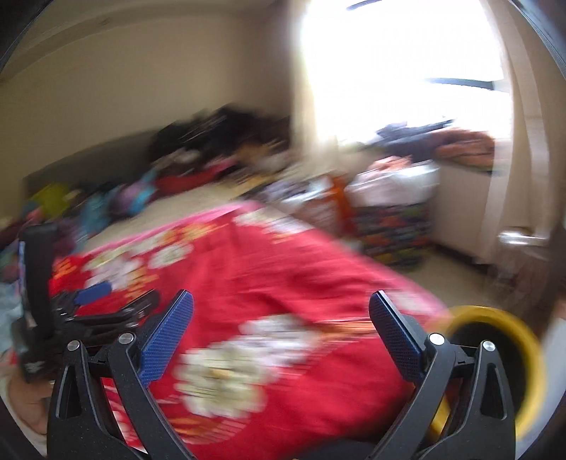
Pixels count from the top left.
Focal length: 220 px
Tell me how far into the scene point (190, 117) sits, measured from the camera. Report lengths in cm. Just the number.
=> 203
Find the distance between point (227, 369) and point (190, 117). Report lengths in cm. Just the number.
=> 250
What's farther from the viewpoint: point (402, 289) or point (306, 179)?
=> point (306, 179)
